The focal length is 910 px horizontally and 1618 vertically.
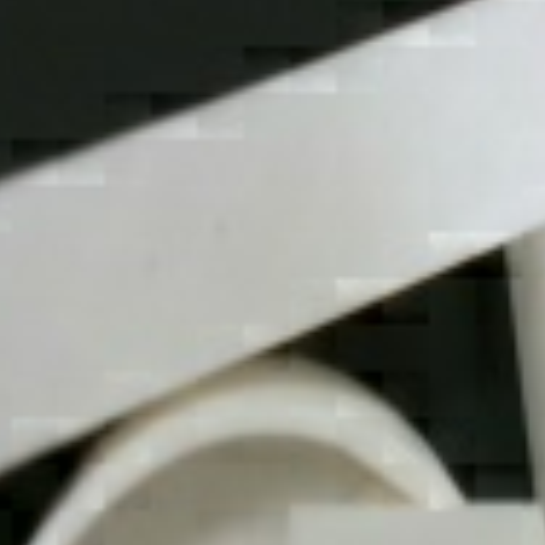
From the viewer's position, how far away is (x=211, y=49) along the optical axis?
15.6 cm

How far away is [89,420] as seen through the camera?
12.7 cm

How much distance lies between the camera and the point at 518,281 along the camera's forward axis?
15.3 cm

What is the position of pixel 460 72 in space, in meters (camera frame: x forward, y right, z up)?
(0.128, 0.027, 0.016)

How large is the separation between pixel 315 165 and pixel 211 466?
0.115ft

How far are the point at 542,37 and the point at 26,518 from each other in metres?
0.094

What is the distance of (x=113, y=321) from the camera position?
0.126 m

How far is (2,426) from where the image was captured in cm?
12.6

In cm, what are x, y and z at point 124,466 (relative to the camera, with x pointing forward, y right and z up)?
(12.7, -2.0, -1.5)

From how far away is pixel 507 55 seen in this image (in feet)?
0.422

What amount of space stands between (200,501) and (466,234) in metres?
0.049

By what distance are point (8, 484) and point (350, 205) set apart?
6.6 cm

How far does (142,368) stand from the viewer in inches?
4.99

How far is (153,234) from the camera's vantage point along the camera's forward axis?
12.6 centimetres

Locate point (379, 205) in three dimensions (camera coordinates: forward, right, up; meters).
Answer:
(0.128, 0.015, 0.005)

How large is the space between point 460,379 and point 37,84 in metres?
0.076

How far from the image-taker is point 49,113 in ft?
0.510

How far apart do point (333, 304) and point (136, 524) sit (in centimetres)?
4.0
